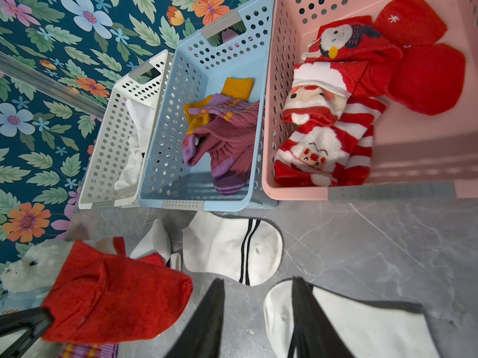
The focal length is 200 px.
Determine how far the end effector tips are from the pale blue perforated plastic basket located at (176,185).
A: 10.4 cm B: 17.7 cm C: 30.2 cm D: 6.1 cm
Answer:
C
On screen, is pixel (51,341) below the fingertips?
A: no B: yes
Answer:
B
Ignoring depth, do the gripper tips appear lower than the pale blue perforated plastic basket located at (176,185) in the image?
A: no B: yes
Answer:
B
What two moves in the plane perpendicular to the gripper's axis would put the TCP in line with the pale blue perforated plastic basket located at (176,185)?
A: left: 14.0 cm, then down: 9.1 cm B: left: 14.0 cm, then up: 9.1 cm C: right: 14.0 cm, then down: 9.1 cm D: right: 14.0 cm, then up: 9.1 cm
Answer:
A
